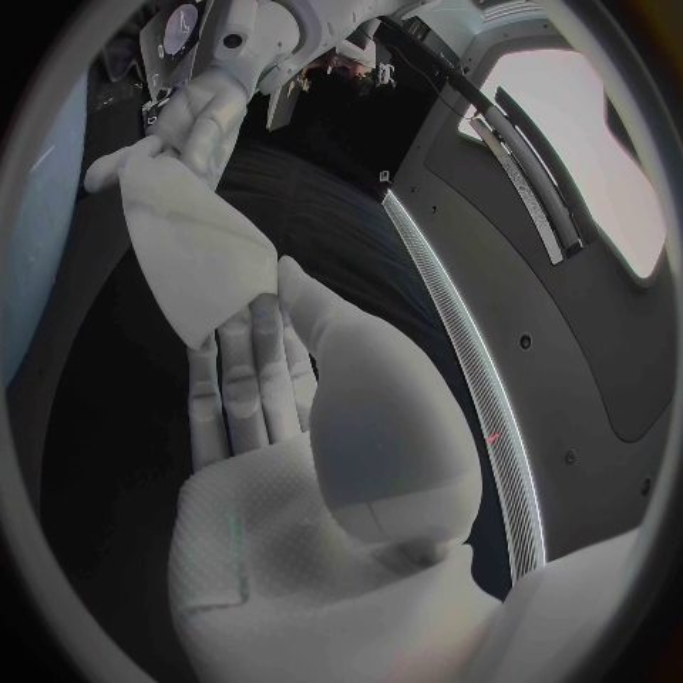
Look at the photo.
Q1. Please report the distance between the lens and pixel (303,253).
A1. about 41.8 inches

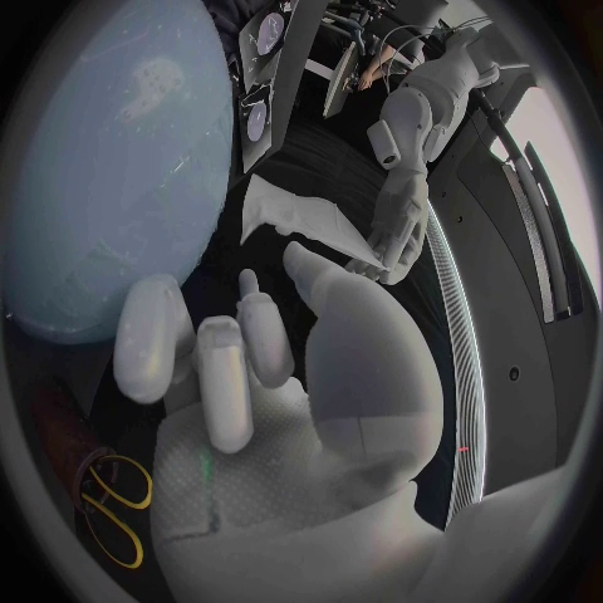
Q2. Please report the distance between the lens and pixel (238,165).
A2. about 14.0 inches

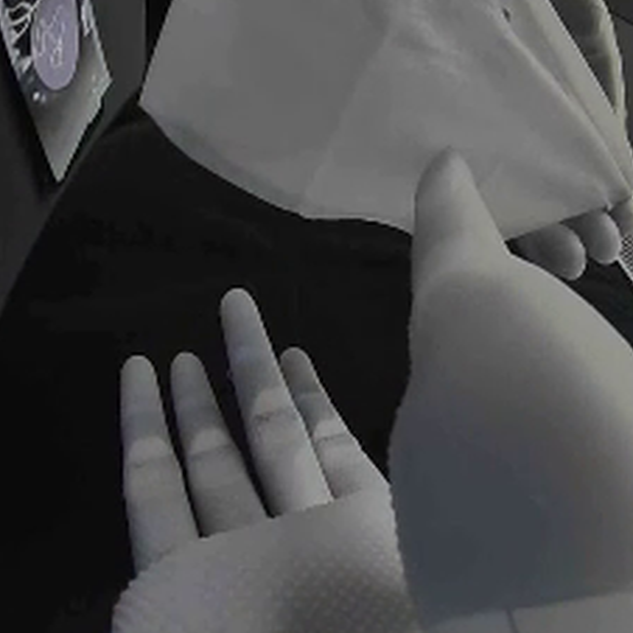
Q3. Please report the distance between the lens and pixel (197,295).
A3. about 32.0 inches

